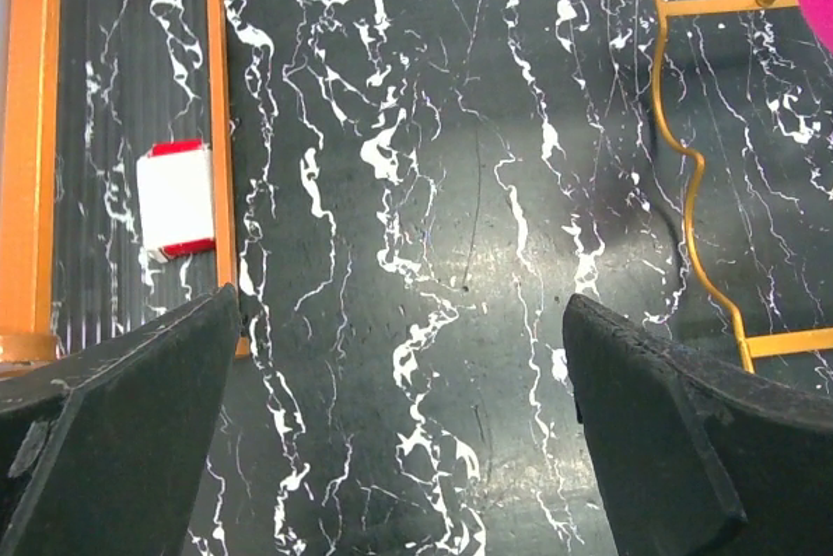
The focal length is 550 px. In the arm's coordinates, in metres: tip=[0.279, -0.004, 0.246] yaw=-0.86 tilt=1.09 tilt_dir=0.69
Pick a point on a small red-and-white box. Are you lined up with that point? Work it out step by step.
Small red-and-white box: at (177, 168)
Where the gripper would land, going straight down: (394, 337)
Offset right in the image: about -0.153 m
Offset up in the image: about 0.115 m
Image right, in the arm's axes = (cos(yaw), sin(yaw)) = (cos(-0.86), sin(-0.86)) = (0.652, -0.758)
Image up, in the arm's axes = (-sin(yaw), cos(yaw)) = (0.758, 0.652)
Move = offset right * image right + offset up * image up = -0.153 * (0.652, -0.758) + 0.115 * (0.758, 0.652) = (-0.013, 0.191) m
New position = tip + move = (0.279, -0.004) + (-0.013, 0.191) = (0.266, 0.187) m
Length of the move = sqrt((-0.013)^2 + 0.191^2) = 0.191 m
Lined up (within 0.02 m)? 0.191 >= 0.02, so no
